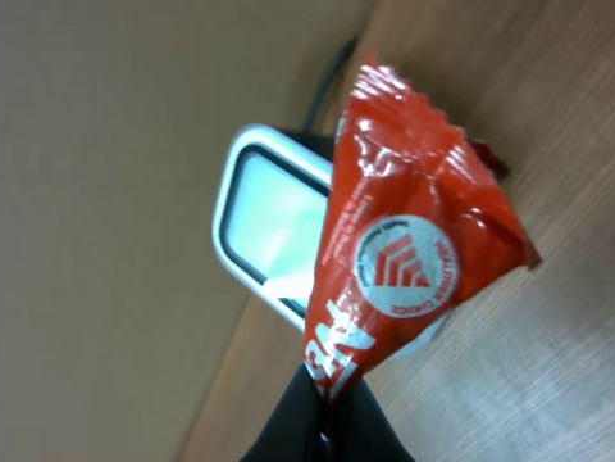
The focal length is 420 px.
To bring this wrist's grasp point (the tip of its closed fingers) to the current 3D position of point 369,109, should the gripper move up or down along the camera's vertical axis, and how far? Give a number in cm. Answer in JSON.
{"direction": "up", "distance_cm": 5.7}

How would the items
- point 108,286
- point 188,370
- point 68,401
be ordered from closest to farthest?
point 108,286, point 68,401, point 188,370

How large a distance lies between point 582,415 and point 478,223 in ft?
0.513

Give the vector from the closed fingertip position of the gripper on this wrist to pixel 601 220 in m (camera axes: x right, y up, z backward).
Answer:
(0.117, 0.039, -0.070)

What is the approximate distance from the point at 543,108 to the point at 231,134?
0.607 ft

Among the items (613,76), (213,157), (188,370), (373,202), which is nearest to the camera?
(373,202)

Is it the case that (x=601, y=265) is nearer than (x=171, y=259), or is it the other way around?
(x=601, y=265)

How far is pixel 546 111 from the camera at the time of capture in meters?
0.181

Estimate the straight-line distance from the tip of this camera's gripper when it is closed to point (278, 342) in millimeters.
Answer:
283

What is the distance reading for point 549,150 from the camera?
18.1 cm

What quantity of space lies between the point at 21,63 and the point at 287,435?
0.213m

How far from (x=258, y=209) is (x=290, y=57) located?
0.107 m

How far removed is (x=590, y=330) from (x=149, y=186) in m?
0.255

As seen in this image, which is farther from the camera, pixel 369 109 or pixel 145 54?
pixel 145 54

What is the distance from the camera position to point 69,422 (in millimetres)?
404

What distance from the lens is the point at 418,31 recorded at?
0.775ft

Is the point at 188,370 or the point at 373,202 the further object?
the point at 188,370

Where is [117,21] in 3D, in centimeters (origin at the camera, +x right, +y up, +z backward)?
(-9.1, 10.1, -20.2)

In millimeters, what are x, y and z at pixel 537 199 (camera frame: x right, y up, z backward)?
(106, 15, -186)

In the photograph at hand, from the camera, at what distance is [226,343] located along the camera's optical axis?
1.469 feet

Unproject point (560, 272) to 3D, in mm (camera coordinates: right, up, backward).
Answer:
(113, -19, -178)

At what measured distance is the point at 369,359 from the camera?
74 mm

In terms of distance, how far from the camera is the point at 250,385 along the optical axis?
417 millimetres

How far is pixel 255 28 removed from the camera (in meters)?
0.239

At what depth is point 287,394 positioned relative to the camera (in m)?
0.076

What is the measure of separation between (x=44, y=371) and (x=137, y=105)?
239 millimetres

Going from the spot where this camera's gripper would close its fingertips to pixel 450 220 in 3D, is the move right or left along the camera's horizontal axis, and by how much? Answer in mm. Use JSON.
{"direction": "right", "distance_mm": 21}
